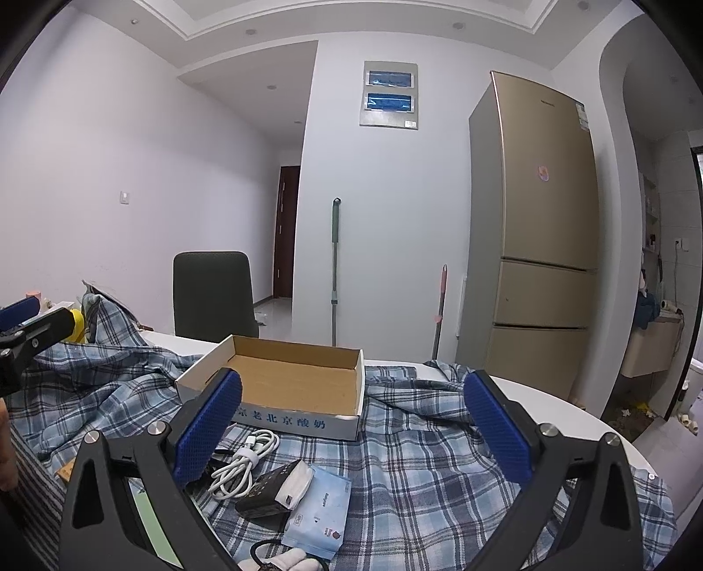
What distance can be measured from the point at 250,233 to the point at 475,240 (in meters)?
3.002

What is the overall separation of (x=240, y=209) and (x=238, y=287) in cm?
238.4

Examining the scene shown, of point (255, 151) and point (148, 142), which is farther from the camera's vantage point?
point (255, 151)

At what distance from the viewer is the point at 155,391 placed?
0.994 ft

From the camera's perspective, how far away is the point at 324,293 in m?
1.501

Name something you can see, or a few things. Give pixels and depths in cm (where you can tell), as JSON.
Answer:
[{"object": "black box", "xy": [275, 488], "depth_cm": 15.1}, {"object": "blue tissue pack", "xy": [319, 510], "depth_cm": 15.3}, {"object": "white cable", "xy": [244, 459]}, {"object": "empty cardboard box", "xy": [286, 387], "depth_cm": 38.8}]

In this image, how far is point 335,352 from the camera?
17.98 inches

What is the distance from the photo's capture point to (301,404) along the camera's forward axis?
0.348 meters

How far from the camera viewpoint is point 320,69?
127.1 cm

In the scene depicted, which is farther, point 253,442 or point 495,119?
point 495,119

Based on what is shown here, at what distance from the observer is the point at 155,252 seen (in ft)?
5.783

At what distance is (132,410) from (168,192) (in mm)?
2231

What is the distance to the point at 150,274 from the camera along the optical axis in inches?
67.94

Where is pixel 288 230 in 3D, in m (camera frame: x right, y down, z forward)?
(-0.981, -1.000, 4.168)

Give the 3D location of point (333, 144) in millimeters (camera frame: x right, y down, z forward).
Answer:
(-91, -840, 1363)

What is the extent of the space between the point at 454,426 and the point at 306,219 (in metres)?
1.341

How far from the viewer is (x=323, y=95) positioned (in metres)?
1.309
